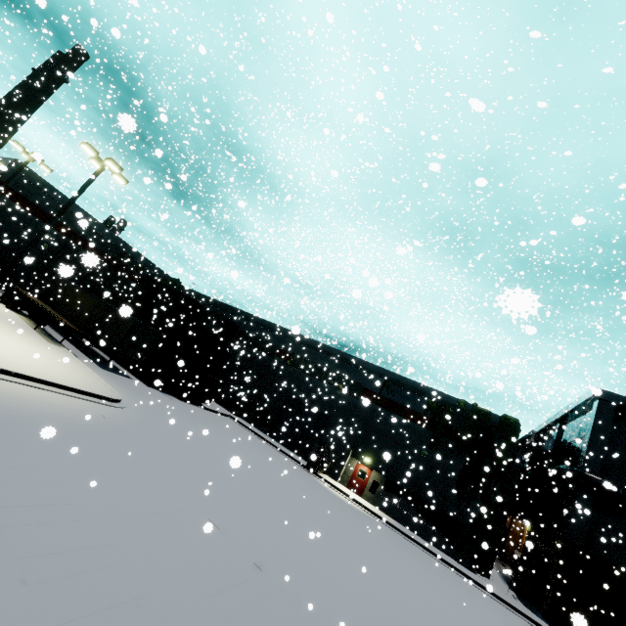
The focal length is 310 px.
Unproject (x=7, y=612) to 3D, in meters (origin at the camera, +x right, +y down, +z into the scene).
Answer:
(-4.17, 4.09, 4.27)

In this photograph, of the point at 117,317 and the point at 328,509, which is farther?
the point at 117,317

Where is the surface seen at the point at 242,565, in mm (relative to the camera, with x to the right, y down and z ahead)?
(-1867, 6658, 8242)

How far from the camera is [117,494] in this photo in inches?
328

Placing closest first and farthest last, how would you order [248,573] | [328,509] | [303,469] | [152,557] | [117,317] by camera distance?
[152,557]
[248,573]
[328,509]
[117,317]
[303,469]

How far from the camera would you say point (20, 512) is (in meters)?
6.02

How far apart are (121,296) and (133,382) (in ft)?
45.7

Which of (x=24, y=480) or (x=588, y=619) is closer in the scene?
(x=24, y=480)

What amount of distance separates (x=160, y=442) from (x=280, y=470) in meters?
9.72

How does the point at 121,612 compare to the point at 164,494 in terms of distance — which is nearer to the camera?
the point at 121,612

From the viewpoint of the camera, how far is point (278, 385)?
33656 mm

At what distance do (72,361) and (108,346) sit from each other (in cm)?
455

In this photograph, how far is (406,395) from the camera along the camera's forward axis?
1125 inches

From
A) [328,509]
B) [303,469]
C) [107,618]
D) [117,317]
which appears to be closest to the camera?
[107,618]

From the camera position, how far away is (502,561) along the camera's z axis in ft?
117

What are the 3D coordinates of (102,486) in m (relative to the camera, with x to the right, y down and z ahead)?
(-5.58, 4.60, 8.29)

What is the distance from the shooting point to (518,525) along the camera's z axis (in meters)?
36.5

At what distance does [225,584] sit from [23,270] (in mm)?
38105

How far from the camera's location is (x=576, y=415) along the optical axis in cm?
2798

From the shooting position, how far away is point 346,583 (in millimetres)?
10500

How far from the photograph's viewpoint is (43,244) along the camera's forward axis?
1271 inches

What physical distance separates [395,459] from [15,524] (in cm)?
2569

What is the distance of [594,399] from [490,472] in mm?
9716
